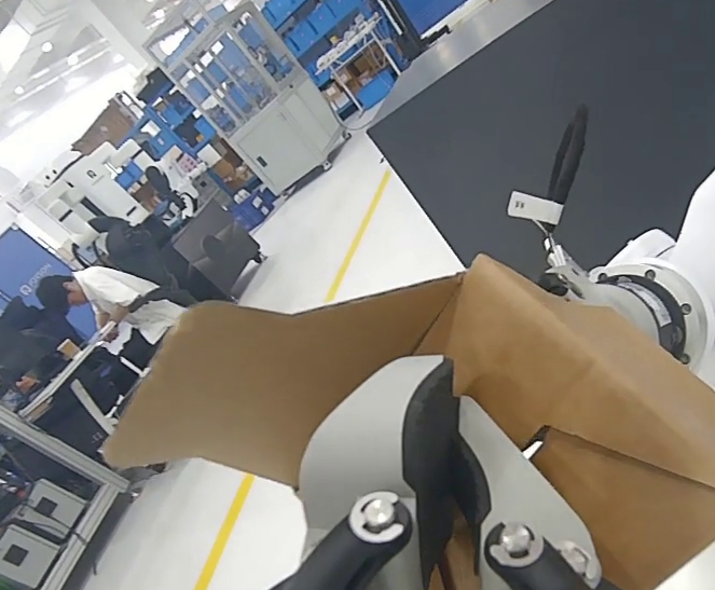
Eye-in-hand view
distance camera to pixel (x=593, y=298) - 0.229 metres
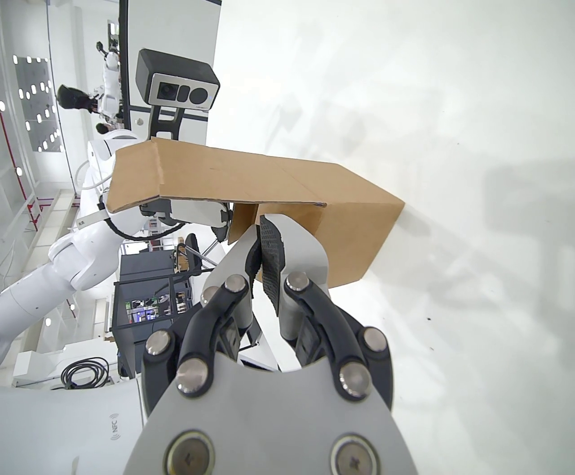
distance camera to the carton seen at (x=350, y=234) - 0.151 metres
